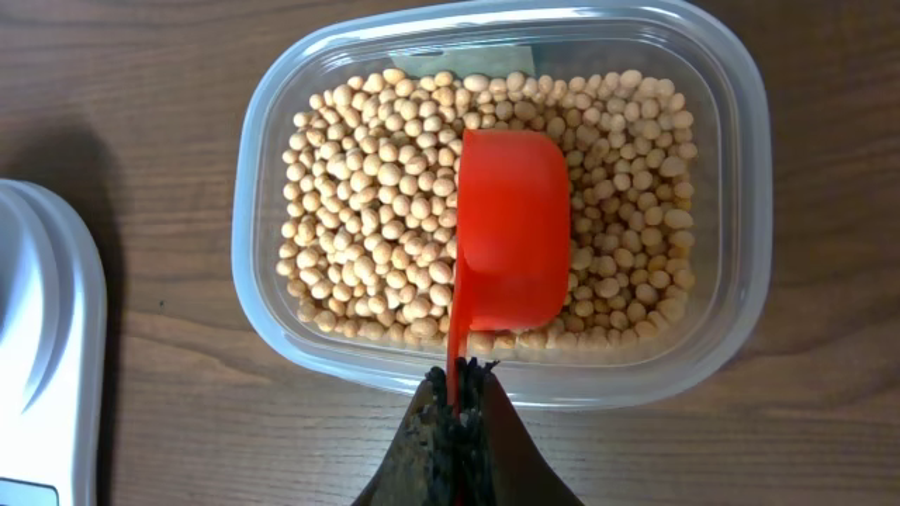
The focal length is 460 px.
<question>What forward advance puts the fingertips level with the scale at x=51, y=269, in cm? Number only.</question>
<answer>13.1</answer>
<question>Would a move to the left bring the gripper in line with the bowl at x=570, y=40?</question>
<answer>No.</answer>
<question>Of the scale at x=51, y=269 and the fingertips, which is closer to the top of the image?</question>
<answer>The scale at x=51, y=269.</answer>
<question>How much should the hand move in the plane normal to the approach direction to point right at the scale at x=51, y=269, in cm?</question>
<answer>20.1 left and 3.3 down</answer>
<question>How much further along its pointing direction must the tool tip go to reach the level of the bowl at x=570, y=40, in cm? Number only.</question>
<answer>8.7</answer>
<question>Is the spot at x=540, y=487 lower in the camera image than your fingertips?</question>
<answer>Yes.</answer>
